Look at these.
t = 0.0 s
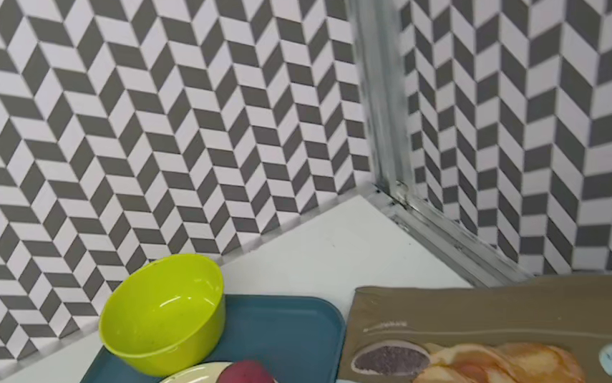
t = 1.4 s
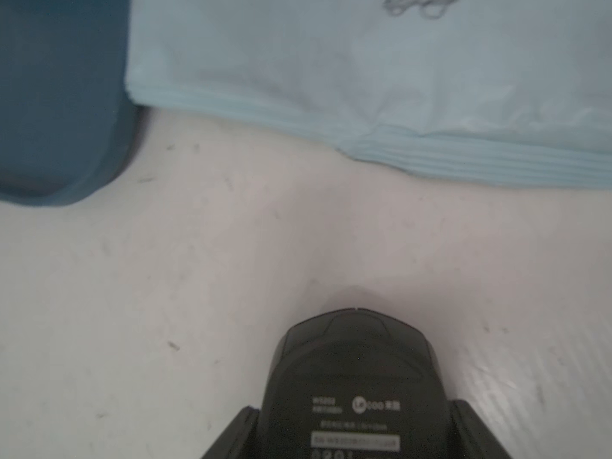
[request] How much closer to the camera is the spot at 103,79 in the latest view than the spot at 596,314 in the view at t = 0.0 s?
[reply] 22.0 cm
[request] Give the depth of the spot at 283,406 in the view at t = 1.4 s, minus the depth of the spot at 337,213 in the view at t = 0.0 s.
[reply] -47.0 cm
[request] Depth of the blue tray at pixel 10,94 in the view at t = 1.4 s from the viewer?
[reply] 13.5 cm
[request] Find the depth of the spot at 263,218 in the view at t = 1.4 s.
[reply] 10.7 cm
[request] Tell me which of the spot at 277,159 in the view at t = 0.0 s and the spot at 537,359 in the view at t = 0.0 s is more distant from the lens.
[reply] the spot at 277,159 in the view at t = 0.0 s
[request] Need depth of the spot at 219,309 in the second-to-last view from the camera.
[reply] 39.1 cm
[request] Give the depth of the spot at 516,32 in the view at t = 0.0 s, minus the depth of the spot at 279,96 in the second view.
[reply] 27.9 cm
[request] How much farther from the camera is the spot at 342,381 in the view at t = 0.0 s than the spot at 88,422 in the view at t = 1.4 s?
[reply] 21.2 cm
